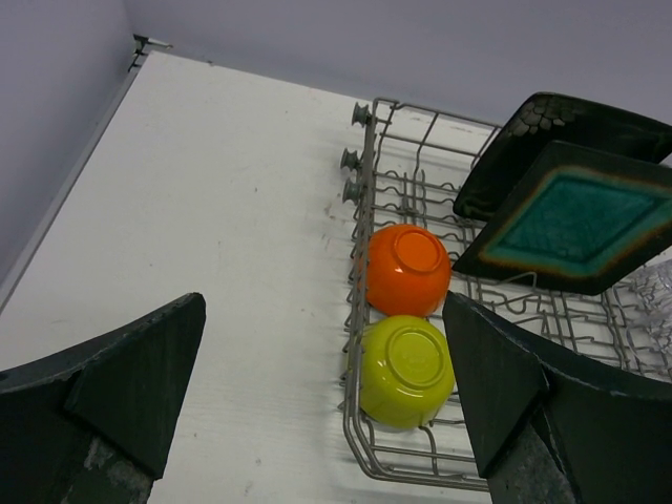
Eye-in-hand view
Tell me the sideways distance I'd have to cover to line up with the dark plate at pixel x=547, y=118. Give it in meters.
My estimate is 0.223m right.
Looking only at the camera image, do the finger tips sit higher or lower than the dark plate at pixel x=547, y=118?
In the camera image, the finger tips appear lower than the dark plate at pixel x=547, y=118.
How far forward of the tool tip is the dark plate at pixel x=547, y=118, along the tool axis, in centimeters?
30.5cm from the fingertips.
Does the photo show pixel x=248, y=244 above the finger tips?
Yes.
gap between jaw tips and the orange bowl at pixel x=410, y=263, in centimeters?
29.7cm.
